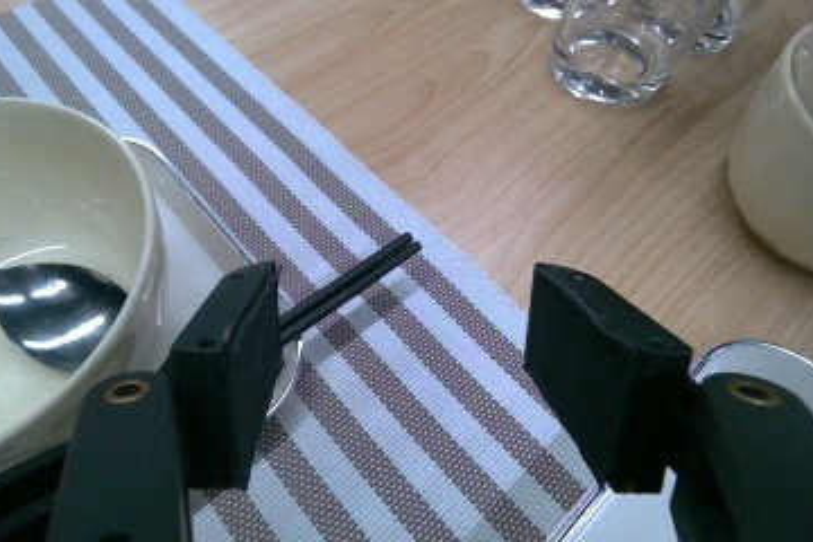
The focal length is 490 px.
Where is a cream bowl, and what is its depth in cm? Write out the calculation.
Location: (784, 154)
Edge pixels: (784, 48), (784, 256)
Apparent size = 256 - 48 = 208 px
Physical size ≈ 8.4 cm
Depth = focal length · physical size / apparent size = 490 · 8.4 / 208 = 19.8 cm
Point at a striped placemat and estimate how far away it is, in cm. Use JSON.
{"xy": [416, 448], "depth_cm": 17.7}
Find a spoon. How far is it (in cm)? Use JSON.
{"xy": [57, 301], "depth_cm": 16.4}
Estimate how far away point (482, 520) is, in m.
0.167
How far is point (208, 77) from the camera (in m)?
0.266
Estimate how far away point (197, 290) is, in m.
0.202
